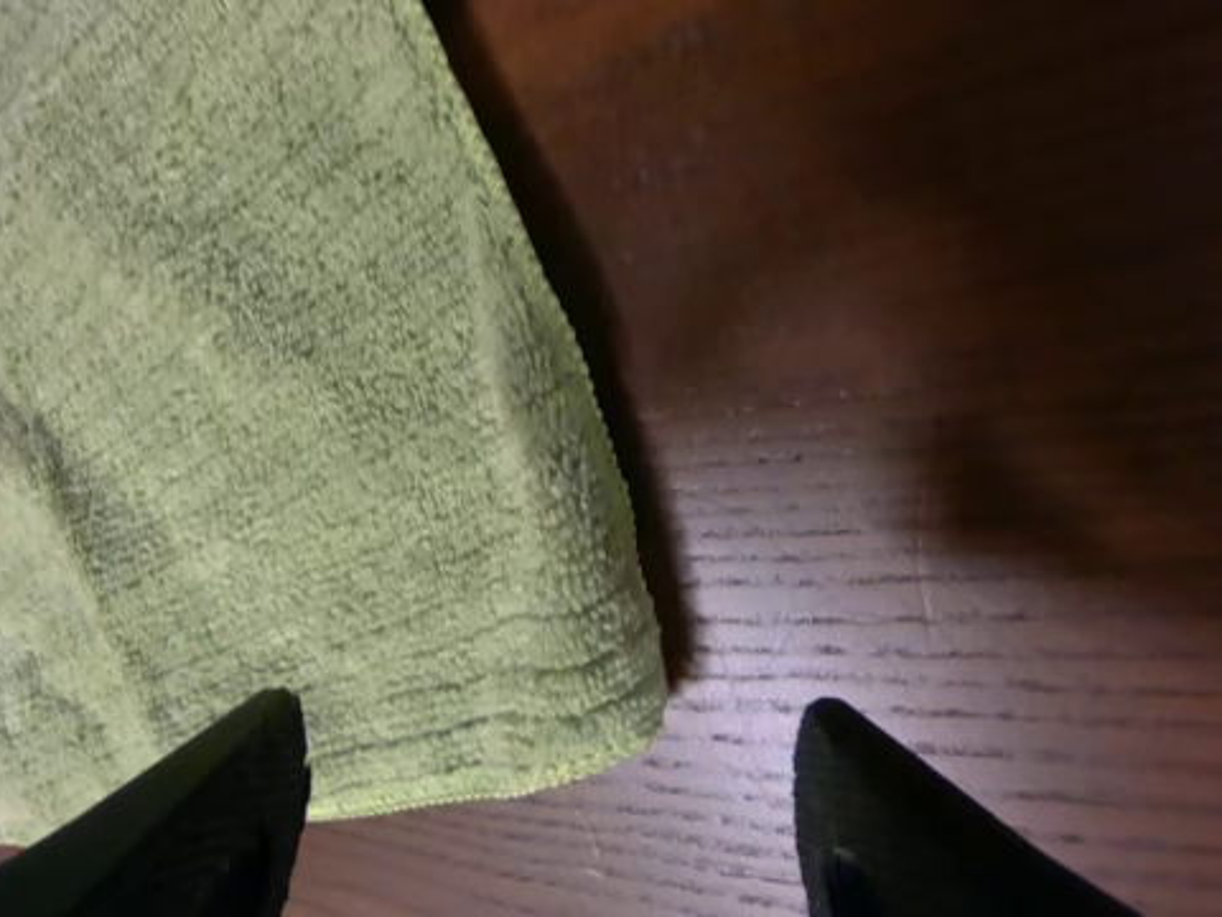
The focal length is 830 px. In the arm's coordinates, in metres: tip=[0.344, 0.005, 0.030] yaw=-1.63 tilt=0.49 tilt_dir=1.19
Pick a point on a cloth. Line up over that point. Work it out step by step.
Cloth: pixel (179, 462)
Spot straight below the gripper: (646, 636)
Gap right in the picture ≈ -0.104 m
Gap up in the picture ≈ 0.011 m
Picture right, in the arm's axes = (cos(yaw), sin(yaw)) = (cos(-1.63), sin(-1.63)) = (-0.059, -0.998)
Picture up, in the arm's axes = (-sin(yaw), cos(yaw)) = (0.998, -0.059)
Move = gap right × picture right + gap up × picture up = -0.104 × (-0.059, -0.998) + 0.011 × (0.998, -0.059) = (0.017, 0.103) m
Goal = tip + move = (0.344, 0.005) + (0.017, 0.103) = (0.361, 0.108) m
Distance to move = √(0.017² + 0.103²) = 0.104 m
Lined up before moving (within 0.02 m)? 0.104 ≥ 0.02, so no
